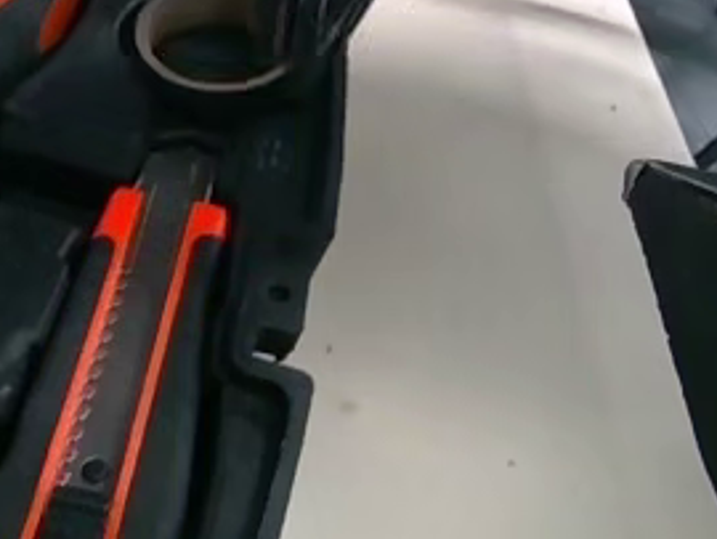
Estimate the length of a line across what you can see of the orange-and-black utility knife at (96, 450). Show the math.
Actual span ≈ 3.4 cm
Opposite edges: (21, 416), (188, 492)
Span in the image = √((188 - 21)² + (492 - 416)²) = 183 px
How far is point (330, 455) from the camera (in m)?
0.222
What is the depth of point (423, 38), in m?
0.343
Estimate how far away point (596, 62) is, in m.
0.348
